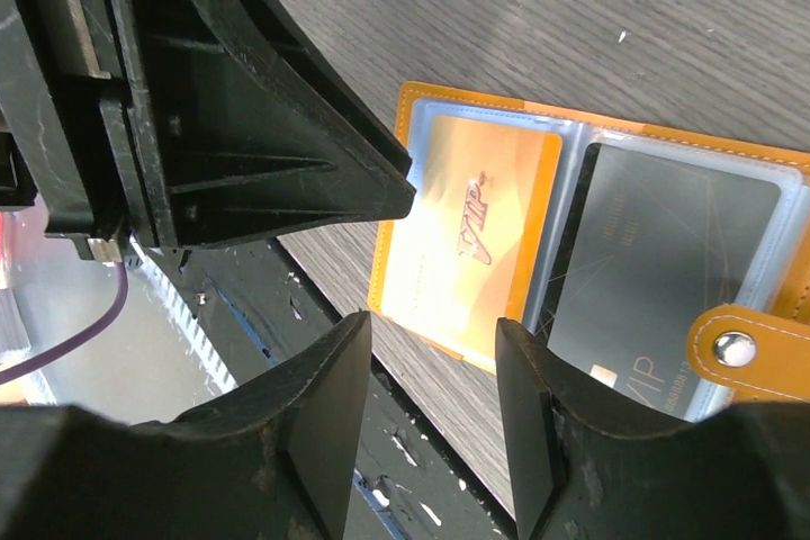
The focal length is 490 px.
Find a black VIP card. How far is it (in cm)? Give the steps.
Position in the image: (668, 218)
Opposite edges: (560, 245), (732, 302)
Size in the image = √((732 - 560)² + (302 - 245)²) = 181 px
Physical size ≈ 5.3 cm
Distance from the camera = focal length × physical size / size in the image = 490 × 5.3 / 181 = 14.3 cm
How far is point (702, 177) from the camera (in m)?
0.136
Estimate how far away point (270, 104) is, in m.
0.133
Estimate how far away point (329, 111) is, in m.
0.142
